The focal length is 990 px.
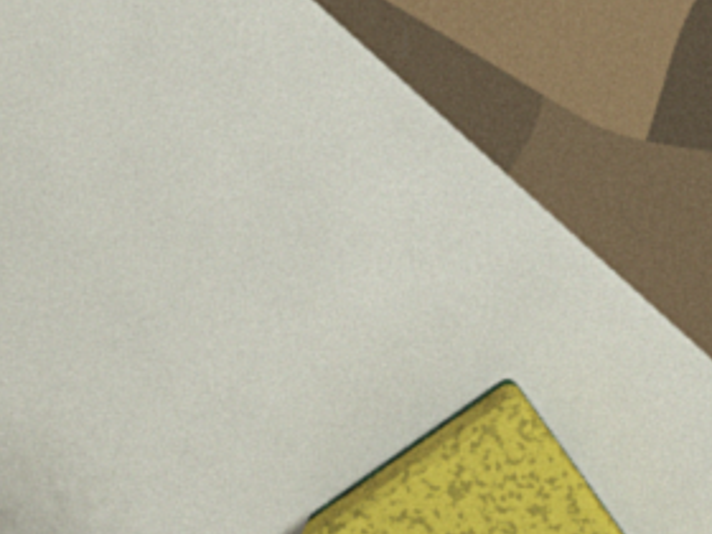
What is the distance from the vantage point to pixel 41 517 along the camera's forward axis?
9.63 inches

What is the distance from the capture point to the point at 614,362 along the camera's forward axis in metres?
0.229

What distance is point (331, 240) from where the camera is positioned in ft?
0.766

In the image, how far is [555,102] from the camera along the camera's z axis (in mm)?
229
